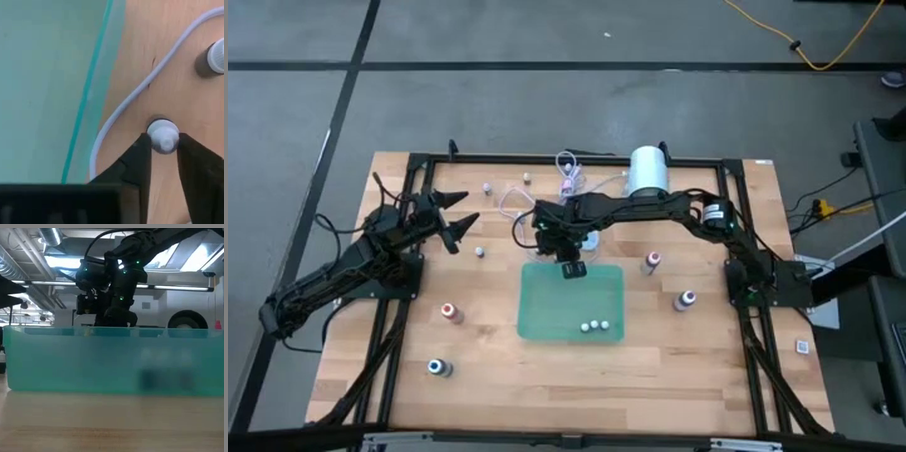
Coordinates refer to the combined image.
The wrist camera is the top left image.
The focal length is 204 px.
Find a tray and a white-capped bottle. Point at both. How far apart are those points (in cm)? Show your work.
Tray: at (17, 81), depth ≈ 13.8 cm
White-capped bottle: at (161, 135), depth ≈ 10.0 cm
Difference across the image ≈ 10.1 cm
Depth difference = 13.8 - 10.0 = 3.8 cm
Total distance = sqrt(difference across the image^2 + depth difference^2) = sqrt(10.1^2 + 3.8^2) = 10.8 cm
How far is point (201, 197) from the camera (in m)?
0.074
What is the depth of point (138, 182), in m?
0.061
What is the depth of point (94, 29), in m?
0.134
